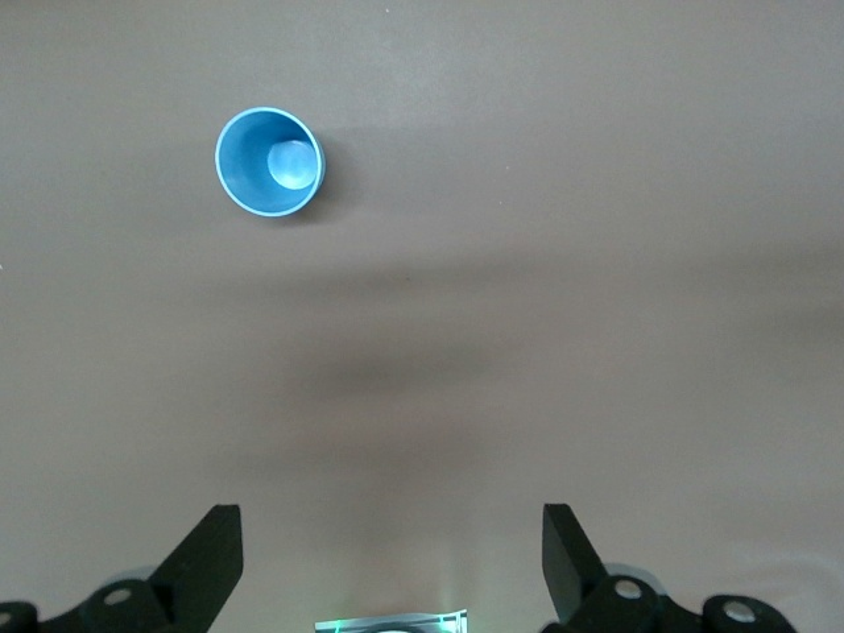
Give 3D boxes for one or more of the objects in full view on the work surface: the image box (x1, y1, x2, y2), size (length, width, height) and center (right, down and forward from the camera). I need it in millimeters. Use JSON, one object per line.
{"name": "blue plastic cup", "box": [215, 107, 326, 216], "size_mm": [85, 73, 71], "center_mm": [-128, -132, 442]}

